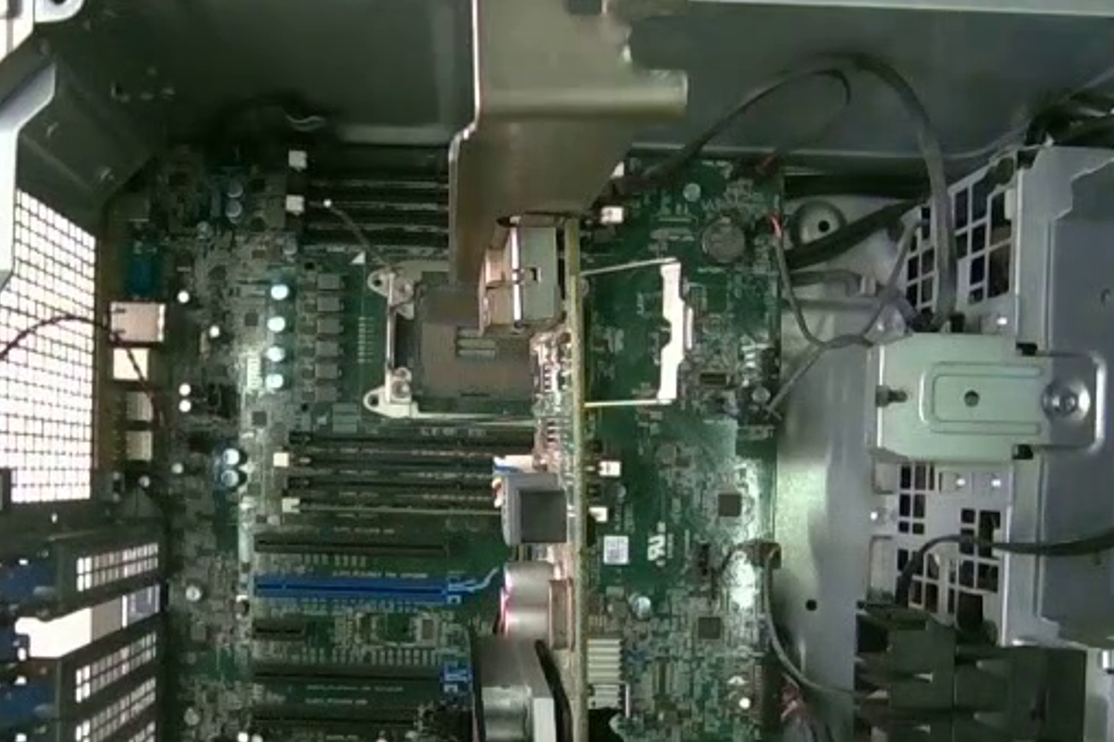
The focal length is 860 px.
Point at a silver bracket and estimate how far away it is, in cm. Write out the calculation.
Location: (959, 397)
Edges: (876, 399), (1097, 399)
Span in the image = 1097 − 876 = 221 px
Physical span ≈ 8.9 cm
Depth = focal length × physical span / span in the image = 860 × 8.9 / 221 = 34.6 cm
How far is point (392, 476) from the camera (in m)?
0.403
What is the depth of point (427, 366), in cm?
40.2
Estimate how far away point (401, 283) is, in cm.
40.1
